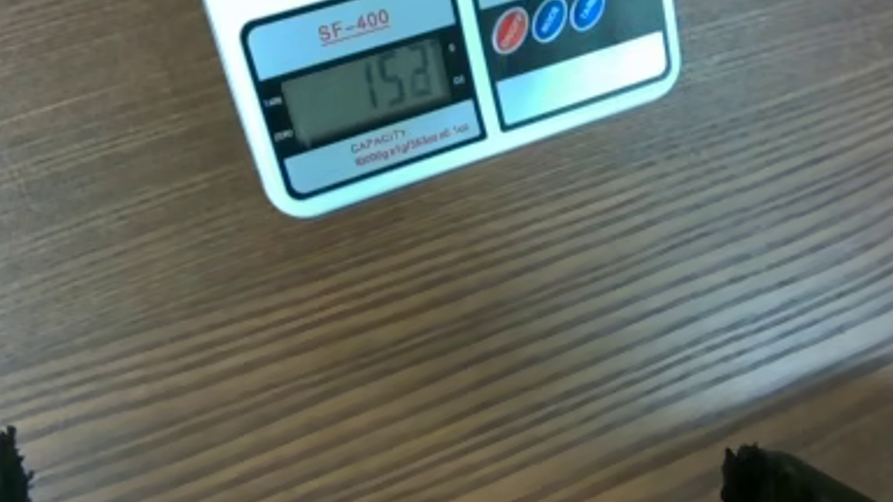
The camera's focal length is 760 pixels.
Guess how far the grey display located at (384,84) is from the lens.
23.4cm.
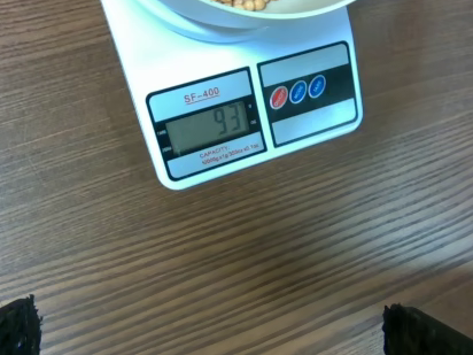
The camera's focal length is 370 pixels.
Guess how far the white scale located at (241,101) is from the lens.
23.5cm.
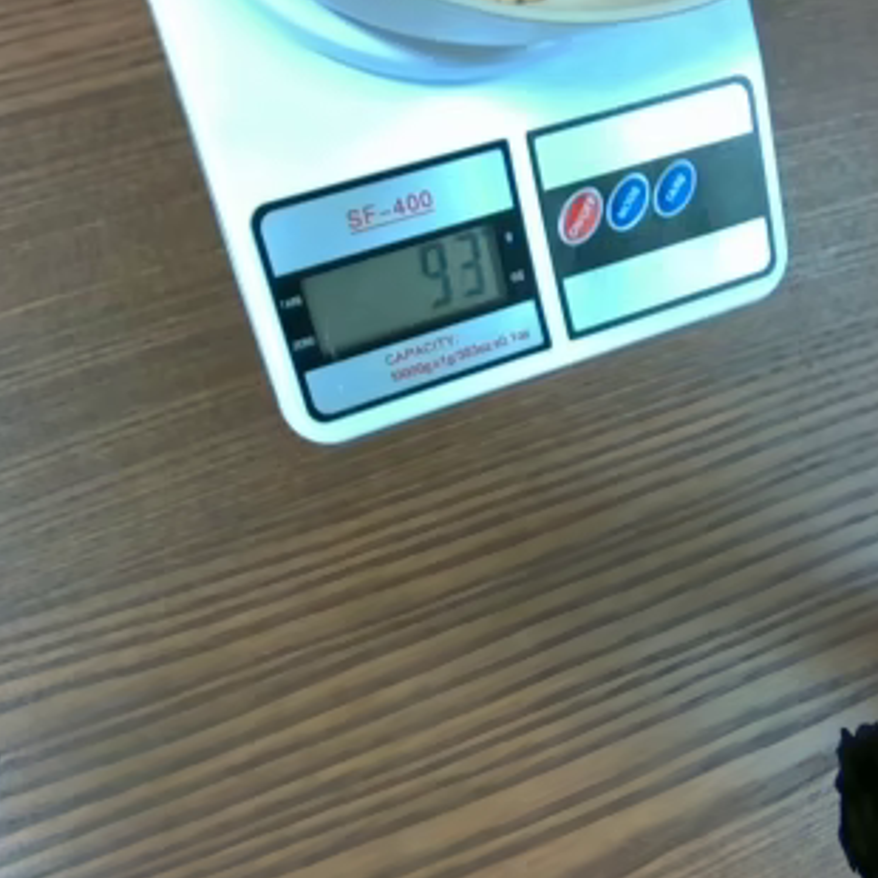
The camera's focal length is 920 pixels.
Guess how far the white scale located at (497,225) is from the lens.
23.6cm.
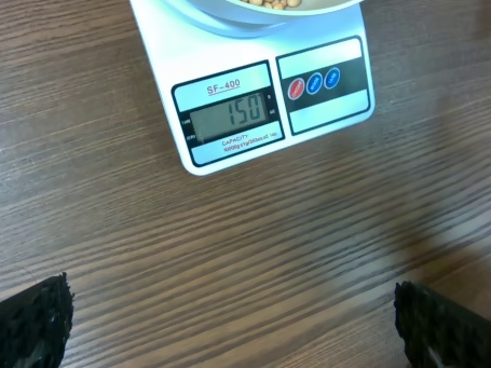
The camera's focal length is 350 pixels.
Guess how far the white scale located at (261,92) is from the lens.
23.6cm.
